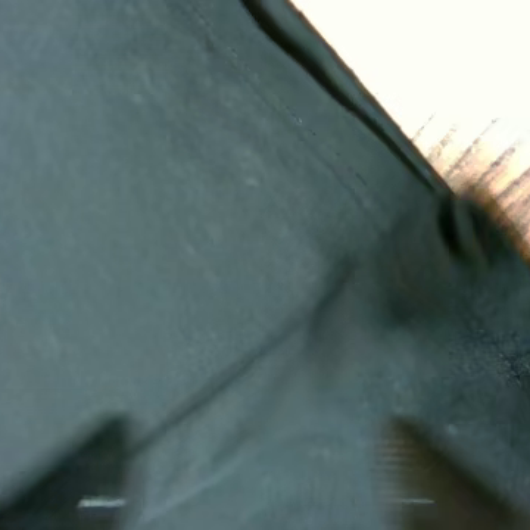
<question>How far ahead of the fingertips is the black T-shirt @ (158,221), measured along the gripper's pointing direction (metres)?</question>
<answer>0.100 m</answer>
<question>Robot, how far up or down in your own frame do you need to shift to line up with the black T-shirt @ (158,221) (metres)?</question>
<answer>up: 0.010 m</answer>
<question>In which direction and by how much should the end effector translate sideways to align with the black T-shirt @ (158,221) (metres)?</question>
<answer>left: 0.038 m</answer>
